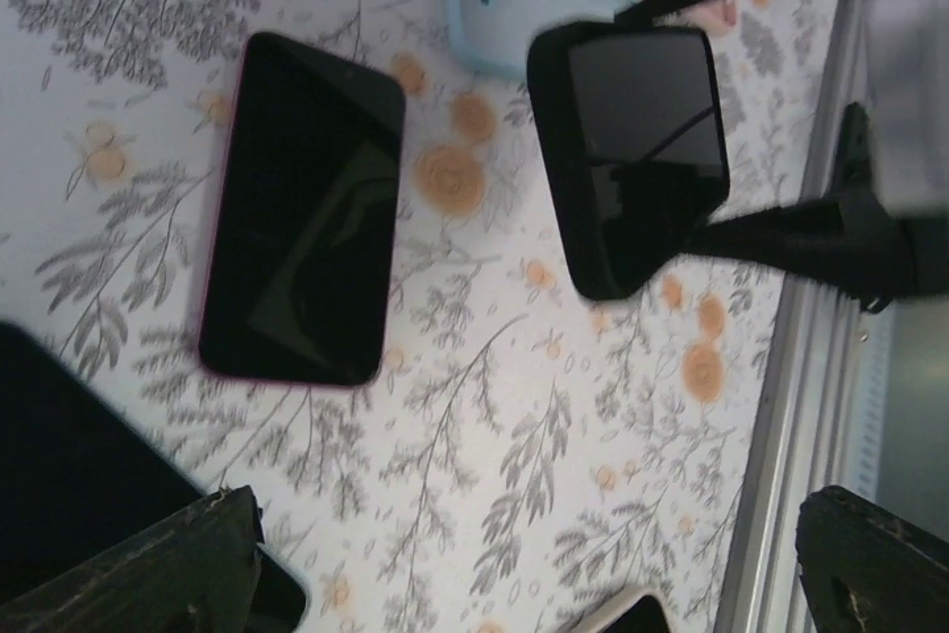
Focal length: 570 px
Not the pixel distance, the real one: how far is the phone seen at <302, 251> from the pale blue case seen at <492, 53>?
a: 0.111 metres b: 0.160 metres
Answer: b
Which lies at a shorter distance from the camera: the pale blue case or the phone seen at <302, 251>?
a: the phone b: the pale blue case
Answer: a
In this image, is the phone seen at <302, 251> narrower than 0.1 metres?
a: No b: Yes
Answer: b
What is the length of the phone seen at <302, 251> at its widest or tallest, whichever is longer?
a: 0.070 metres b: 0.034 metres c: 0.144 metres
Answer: c
